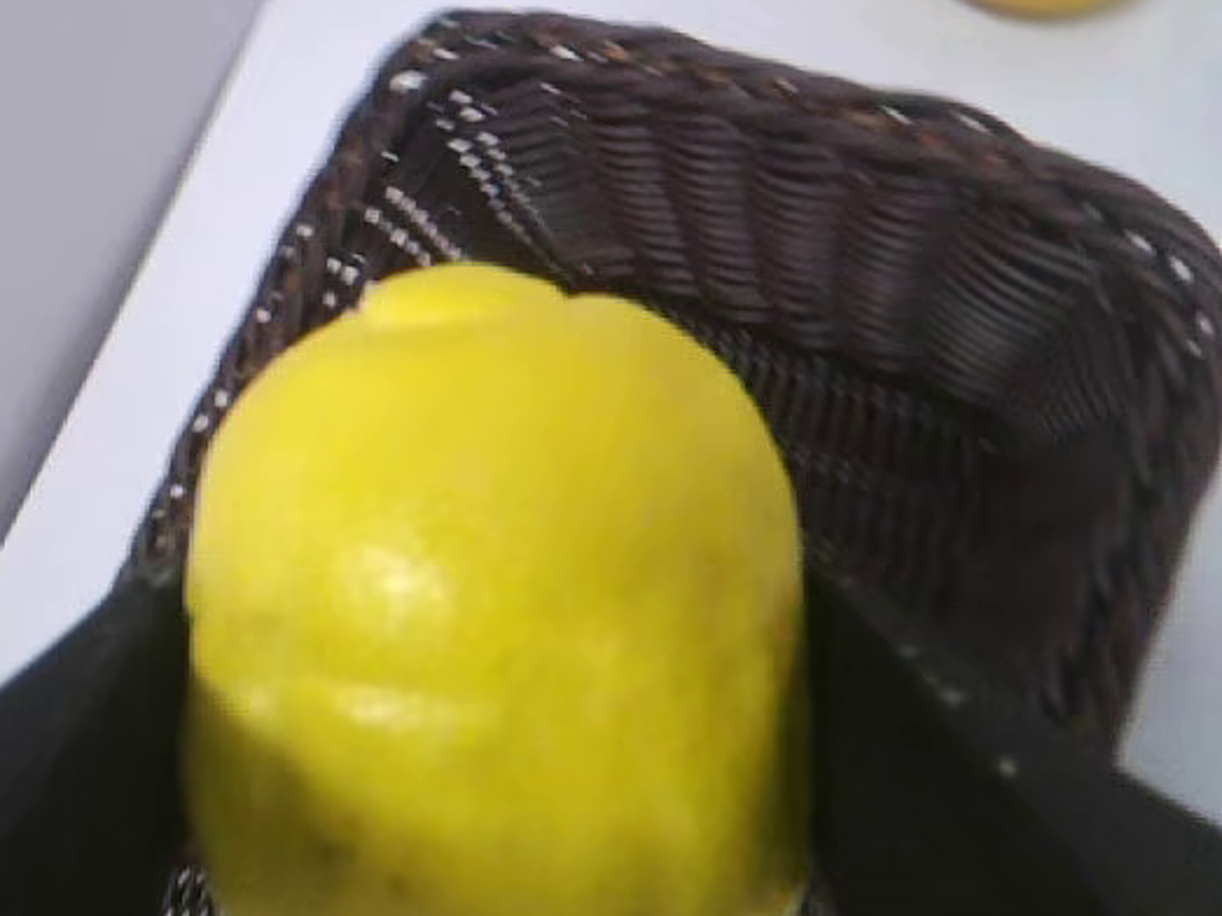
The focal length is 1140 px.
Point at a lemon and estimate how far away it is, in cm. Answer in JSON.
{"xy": [498, 615], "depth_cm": 9.0}
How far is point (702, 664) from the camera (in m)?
0.096
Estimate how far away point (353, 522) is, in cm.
9.4
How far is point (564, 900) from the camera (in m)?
0.090
